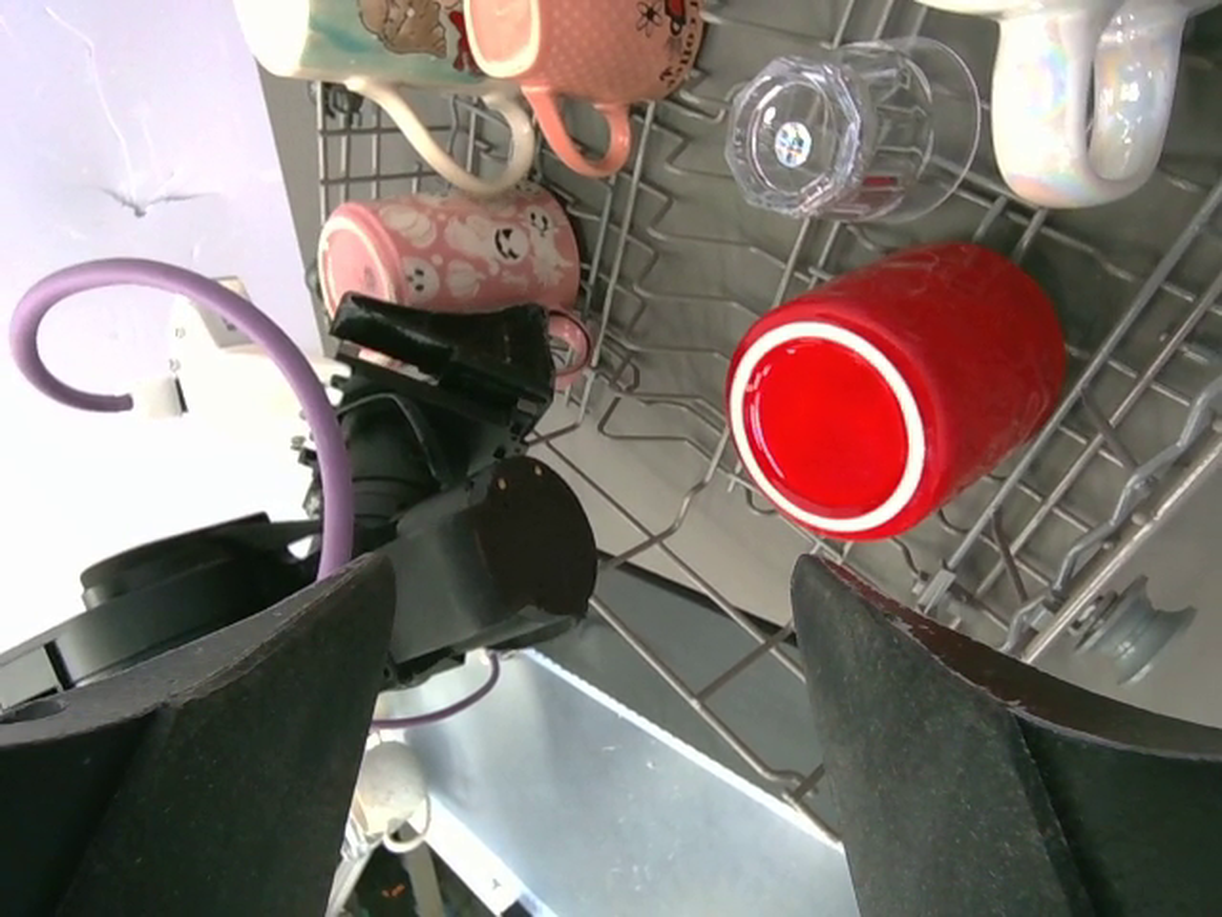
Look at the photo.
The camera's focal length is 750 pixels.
If the image were rotated 180 degrees in its own plane, which side of the cup would the pink mug at (443, 253) be on, left or right? Answer: right
Suppose the robot is aiming for the cup but is positioned above the pink mug at (443, 253) by mistake. To fix this, should it move left or right? Answer: right
To crop the cream mug at (367, 46) out of the photo while keeping the cup, which edge should you trim from: top or bottom? Answer: top
Reading the photo as a north-up map, which of the pink mug at (443, 253) or the cream mug at (367, 46) would you reach first when walking in from its northern edge? Answer: the cream mug
